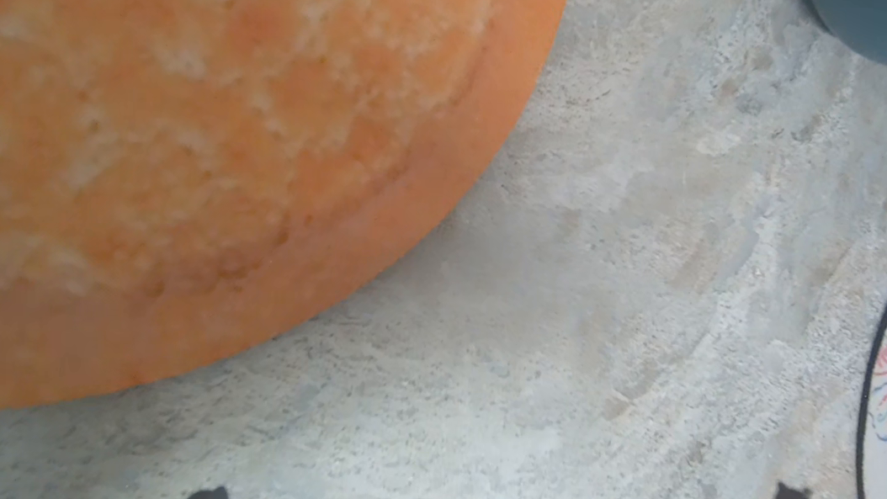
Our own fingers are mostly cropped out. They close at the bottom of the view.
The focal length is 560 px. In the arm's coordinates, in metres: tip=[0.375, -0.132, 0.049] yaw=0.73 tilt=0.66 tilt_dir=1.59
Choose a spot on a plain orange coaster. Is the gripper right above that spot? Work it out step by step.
Plain orange coaster: pixel (108, 6)
Spot straight below the gripper: (437, 419)
Error right in the picture ≈ -0.059 m
Error up in the picture ≈ 0.077 m
Picture right, in the arm's axes = (cos(yaw), sin(yaw)) = (cos(0.73), sin(0.73)) = (0.745, 0.667)
Picture up, in the arm's axes = (-sin(yaw), cos(yaw)) = (-0.667, 0.745)
Move = error right × picture right + error up × picture up = -0.059 × (0.745, 0.667) + 0.077 × (-0.667, 0.745) = (-0.095, 0.018) m
New position = tip + move = (0.375, -0.132) + (-0.095, 0.018) = (0.280, -0.114) m
Distance to move = √((-0.095)² + 0.018²) = 0.097 m
Lined up (within 0.02 m)? 0.097 ≥ 0.02, so no
